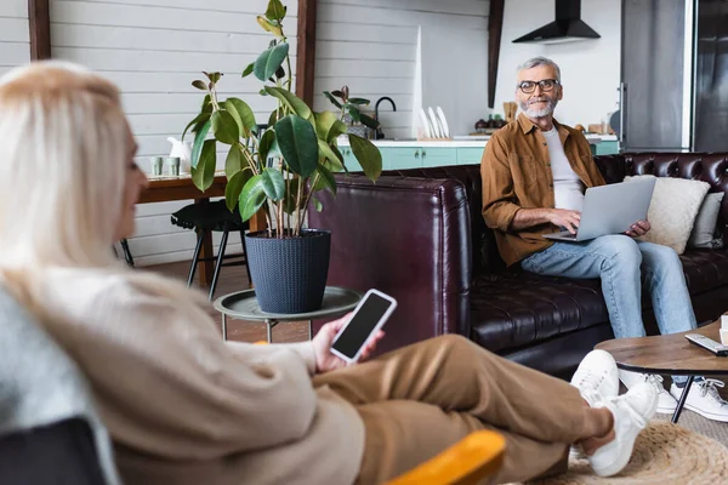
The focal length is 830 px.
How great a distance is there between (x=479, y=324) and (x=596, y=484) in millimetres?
1052

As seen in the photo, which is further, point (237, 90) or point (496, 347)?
point (237, 90)

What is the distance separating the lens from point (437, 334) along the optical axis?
284 cm

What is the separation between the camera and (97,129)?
1.09 metres

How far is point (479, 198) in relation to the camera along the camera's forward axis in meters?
3.65

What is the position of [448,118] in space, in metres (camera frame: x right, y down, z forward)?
(0.85, -1.26, 8.41)

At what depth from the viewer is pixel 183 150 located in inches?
191

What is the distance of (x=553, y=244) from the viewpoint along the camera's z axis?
3453 mm

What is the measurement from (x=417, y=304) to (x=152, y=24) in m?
4.23

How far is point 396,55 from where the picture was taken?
26.1ft

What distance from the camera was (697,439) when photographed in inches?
81.5

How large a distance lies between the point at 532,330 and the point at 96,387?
2108 mm

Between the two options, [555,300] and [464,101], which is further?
[464,101]

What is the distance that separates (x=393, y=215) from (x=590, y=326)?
3.09ft

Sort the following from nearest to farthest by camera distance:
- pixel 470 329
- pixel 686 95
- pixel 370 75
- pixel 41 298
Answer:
pixel 41 298
pixel 470 329
pixel 686 95
pixel 370 75

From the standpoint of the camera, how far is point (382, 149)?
6.93 metres

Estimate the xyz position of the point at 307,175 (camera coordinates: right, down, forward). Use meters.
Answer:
(-0.17, -0.20, 2.51)

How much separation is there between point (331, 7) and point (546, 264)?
4.54 meters

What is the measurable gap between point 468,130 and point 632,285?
5608 millimetres

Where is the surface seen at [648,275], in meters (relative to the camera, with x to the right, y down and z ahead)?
(1.17, 0.14, 3.42)

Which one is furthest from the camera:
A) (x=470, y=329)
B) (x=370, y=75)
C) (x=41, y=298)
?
(x=370, y=75)

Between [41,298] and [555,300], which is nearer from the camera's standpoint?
[41,298]

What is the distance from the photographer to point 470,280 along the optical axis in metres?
2.83
